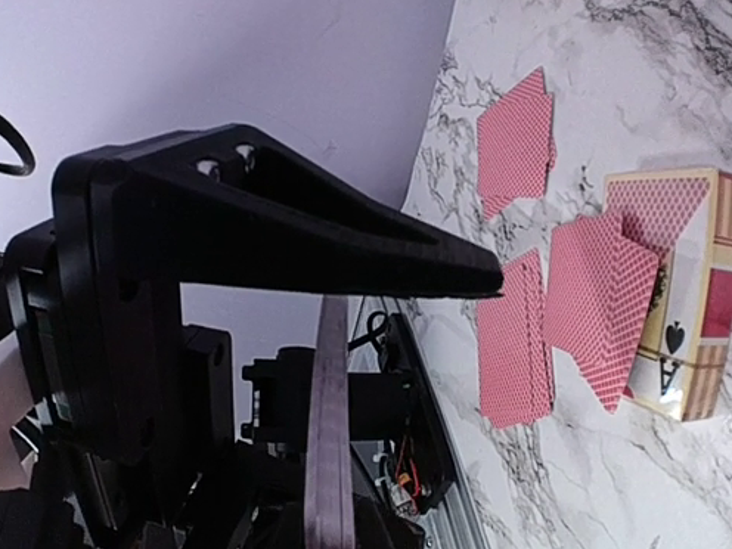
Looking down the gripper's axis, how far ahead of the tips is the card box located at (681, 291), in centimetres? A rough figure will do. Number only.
7
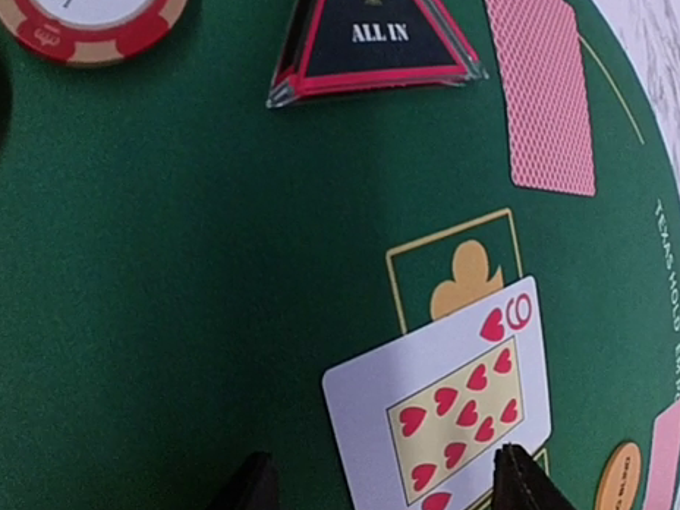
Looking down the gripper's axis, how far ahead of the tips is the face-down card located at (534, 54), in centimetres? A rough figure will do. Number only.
13
